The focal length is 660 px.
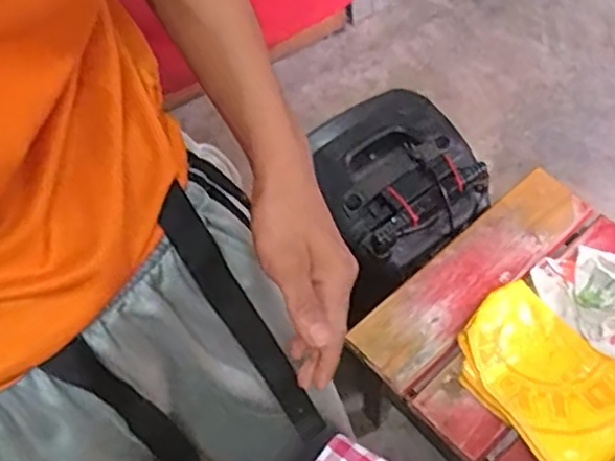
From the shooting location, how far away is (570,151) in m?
1.49

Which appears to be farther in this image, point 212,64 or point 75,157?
point 212,64

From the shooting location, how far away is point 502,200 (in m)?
0.97

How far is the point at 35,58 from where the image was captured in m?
0.34

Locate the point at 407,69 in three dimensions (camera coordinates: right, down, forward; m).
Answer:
(0.270, -0.428, 1.737)

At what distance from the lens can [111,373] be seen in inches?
18.15

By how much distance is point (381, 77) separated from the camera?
5.762ft

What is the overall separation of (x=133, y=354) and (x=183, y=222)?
0.317 ft

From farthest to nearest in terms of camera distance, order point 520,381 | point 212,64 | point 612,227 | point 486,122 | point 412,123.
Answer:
point 486,122
point 412,123
point 612,227
point 520,381
point 212,64

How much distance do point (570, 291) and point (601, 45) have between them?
107.4 cm

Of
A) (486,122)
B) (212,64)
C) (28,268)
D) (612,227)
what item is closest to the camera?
(28,268)

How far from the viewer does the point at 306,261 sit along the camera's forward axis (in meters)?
0.41

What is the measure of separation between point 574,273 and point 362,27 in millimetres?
1150

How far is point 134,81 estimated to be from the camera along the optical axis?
0.43m

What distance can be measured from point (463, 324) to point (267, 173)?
48.2 cm

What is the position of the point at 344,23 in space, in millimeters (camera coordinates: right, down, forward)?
(109, -569, 1827)

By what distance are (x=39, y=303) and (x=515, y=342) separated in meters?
0.60

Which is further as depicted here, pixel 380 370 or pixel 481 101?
pixel 481 101

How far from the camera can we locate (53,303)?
0.40m

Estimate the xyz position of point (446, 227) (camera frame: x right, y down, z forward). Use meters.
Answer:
(0.199, -0.005, 0.921)

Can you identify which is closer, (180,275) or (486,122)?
(180,275)

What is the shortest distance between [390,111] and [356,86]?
0.78 metres

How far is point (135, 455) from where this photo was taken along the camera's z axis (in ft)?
1.72
